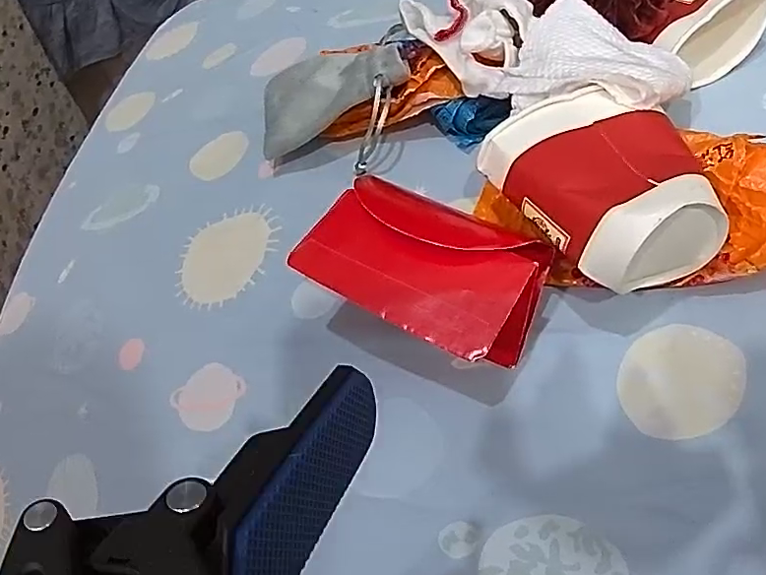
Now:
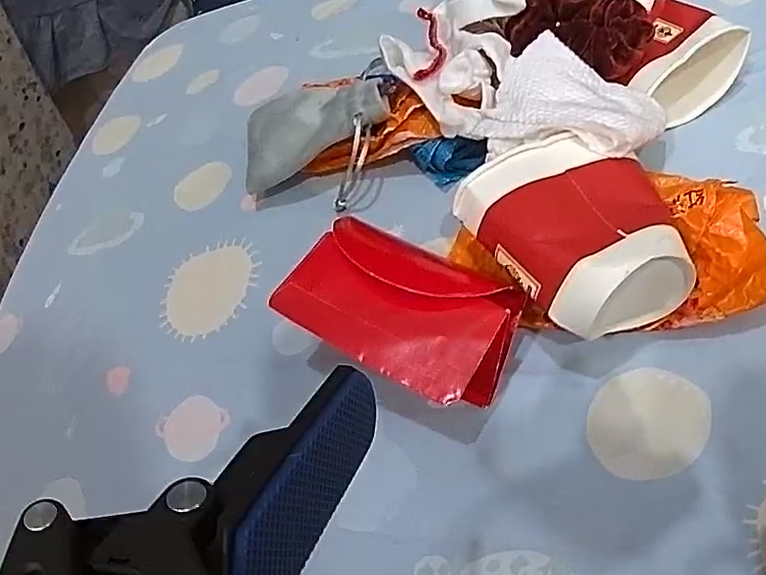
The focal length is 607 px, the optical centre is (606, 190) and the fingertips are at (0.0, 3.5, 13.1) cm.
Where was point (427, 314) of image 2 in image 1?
[453, 269]
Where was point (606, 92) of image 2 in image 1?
[631, 49]
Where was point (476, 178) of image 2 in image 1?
[501, 132]
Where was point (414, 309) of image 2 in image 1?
[440, 264]
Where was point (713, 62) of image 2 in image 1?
[736, 23]
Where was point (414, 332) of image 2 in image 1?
[440, 287]
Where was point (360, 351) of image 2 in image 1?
[384, 307]
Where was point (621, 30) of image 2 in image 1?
out of view
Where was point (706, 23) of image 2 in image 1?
out of view
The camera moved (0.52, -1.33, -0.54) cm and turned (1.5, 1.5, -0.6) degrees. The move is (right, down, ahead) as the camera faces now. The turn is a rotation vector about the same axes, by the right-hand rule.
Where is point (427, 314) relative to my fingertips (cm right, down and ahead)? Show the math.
Match in image 1: (453, 269)
Lens distortion: too large to triangulate
Estimated depth ≈ 21.9 cm
Right of the camera ≈ -6.8 cm
Down from the camera ≈ 4.7 cm
Offset = (right, down, depth) - fingertips = (-6.8, 4.7, 21.9) - (0.0, 3.5, 13.1) = (-6.8, 1.2, 8.8) cm
Between the fingers? no
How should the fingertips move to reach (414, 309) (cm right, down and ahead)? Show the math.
Match in image 1: (440, 264)
Lens distortion: too large to triangulate
Estimated depth ≈ 22.0 cm
Right of the camera ≈ -7.3 cm
Down from the camera ≈ 4.6 cm
Offset = (right, down, depth) - fingertips = (-7.3, 4.6, 22.0) - (0.0, 3.5, 13.1) = (-7.3, 1.1, 8.9) cm
Between the fingers? no
